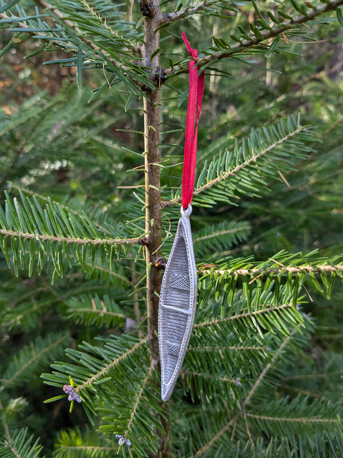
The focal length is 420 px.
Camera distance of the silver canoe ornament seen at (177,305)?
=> About 8.8 in.
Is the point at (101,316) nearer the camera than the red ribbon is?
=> no
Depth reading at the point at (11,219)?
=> I'd estimate 8.3 in.
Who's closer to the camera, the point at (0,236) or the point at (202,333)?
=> The point at (0,236) is closer to the camera.
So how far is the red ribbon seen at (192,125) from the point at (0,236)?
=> I'd say 4.3 in.
